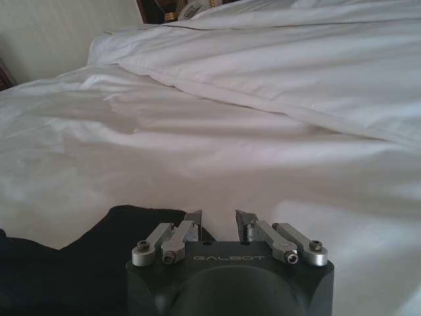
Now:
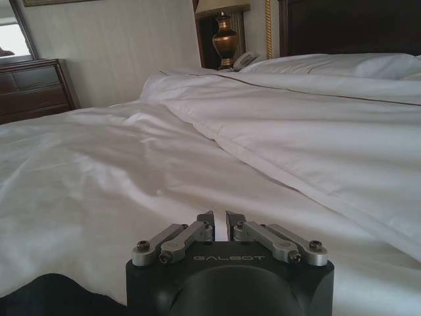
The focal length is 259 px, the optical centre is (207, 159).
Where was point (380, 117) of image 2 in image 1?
[303, 36]
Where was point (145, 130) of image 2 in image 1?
[105, 90]
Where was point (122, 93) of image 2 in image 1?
[63, 65]
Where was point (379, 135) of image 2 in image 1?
[302, 49]
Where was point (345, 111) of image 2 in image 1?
[278, 36]
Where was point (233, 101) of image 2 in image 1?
[185, 45]
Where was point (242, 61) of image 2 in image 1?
[186, 13]
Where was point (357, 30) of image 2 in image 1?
out of view
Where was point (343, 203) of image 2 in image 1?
[281, 104]
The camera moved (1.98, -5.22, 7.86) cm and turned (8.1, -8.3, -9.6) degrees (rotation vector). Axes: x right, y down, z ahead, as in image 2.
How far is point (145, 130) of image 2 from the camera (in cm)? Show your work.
In image 1: (105, 90)
Lens distortion: small
With the camera's turn undone = (105, 90) rotated by (-8.1, 8.3, 9.6) degrees = (157, 118)
Disparity in x = 157 − 145 = 12 px
Pixels from centre = 157 − 207 = -50 px
Depth = (focal length × move right − pixels from centre × move ahead) / disparity = (259 × 1.98 − (-50) × 7.86) / 12 = (512.82 − (-393)) / 12 = 905.82 / 12 = 75.5 cm
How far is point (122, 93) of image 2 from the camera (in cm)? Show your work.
In image 1: (63, 65)
Lens distortion: small
With the camera's turn undone = (63, 65) rotated by (-8.1, 8.3, 9.6) degrees = (126, 92)
Disparity in x = 126 − 122 = 4 px, too small to triangulate
Depth ≈ 311.4 cm
